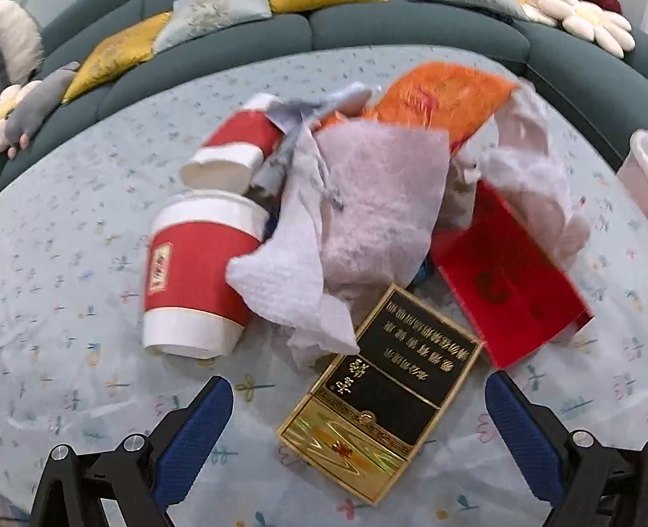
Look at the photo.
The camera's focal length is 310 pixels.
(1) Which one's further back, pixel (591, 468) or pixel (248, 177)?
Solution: Pixel (248, 177)
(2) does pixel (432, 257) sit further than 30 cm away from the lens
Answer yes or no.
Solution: No
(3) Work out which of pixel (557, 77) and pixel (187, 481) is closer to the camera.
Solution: Pixel (187, 481)
